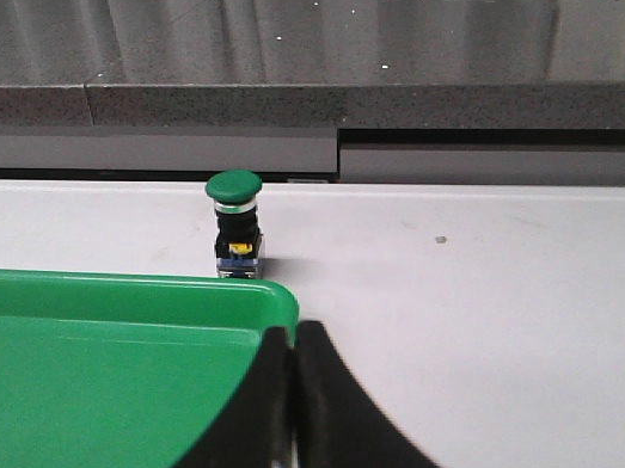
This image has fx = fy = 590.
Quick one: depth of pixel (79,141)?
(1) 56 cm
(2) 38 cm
1
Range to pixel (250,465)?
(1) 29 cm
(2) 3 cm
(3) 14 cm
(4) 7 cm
4
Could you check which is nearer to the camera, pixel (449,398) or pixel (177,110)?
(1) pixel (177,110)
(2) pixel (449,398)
2
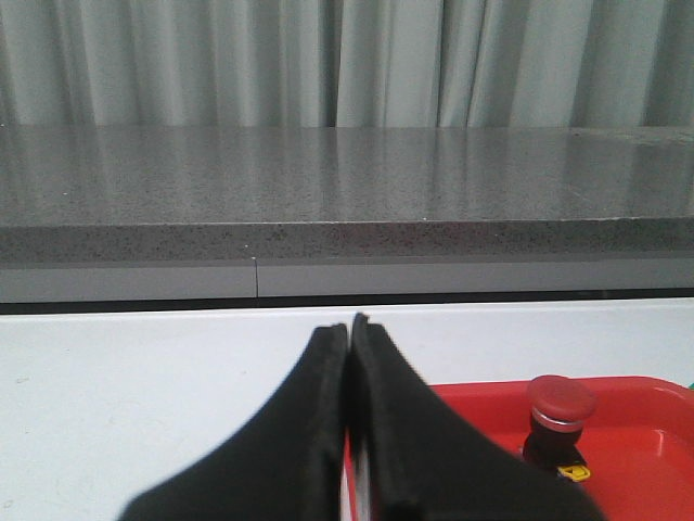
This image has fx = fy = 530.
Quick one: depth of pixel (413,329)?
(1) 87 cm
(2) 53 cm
2
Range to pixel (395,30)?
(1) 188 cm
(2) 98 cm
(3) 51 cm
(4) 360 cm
2
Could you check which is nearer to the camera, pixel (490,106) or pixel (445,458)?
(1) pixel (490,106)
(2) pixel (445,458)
2
